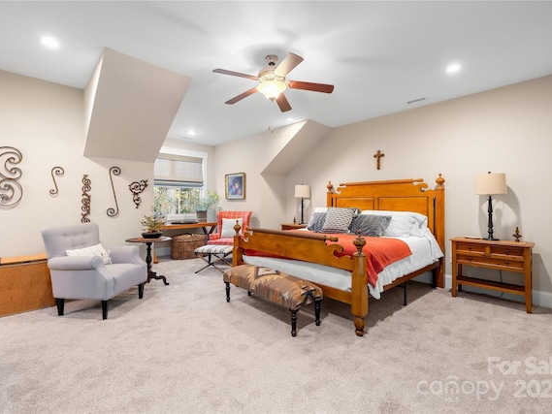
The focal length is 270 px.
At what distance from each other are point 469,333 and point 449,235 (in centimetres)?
172

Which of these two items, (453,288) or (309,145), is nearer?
(453,288)

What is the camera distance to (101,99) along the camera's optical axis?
309 cm

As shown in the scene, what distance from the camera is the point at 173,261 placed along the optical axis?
17.6 ft

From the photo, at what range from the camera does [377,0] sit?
1972 mm

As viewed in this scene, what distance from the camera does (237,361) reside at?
2015 millimetres

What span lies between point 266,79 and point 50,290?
329 cm

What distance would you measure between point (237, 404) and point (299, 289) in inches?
40.3

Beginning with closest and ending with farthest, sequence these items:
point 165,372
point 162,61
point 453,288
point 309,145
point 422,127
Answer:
point 165,372, point 162,61, point 453,288, point 422,127, point 309,145

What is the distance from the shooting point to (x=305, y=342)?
7.46ft

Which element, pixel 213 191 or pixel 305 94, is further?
pixel 213 191

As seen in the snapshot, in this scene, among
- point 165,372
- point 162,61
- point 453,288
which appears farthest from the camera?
point 453,288

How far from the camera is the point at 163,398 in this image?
164 cm

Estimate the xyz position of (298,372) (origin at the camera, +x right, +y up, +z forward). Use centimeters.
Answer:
(16, -116, 187)

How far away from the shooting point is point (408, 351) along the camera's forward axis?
7.03ft

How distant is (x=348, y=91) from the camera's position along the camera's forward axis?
3581mm

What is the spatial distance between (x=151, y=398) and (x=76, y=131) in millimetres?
3432

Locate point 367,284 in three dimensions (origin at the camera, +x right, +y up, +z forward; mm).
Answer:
(822, -700, 2423)

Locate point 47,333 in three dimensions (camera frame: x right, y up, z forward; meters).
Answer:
(-2.08, -1.14, 2.45)

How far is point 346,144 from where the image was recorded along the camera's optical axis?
16.5 feet

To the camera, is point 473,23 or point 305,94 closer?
point 473,23

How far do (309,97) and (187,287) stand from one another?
3.17m

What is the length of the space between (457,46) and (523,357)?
2726 mm
